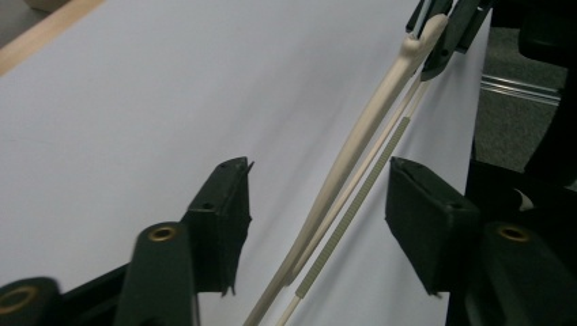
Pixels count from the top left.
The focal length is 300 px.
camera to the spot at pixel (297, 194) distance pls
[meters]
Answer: ~0.236 m
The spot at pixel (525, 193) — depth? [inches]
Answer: ~14.7 in
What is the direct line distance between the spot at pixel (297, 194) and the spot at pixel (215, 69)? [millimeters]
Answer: ~178 mm
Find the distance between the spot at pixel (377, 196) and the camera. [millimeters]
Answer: ~230 mm
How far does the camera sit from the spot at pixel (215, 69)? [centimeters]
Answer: ~32.4 cm
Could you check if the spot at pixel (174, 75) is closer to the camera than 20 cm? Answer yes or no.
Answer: No
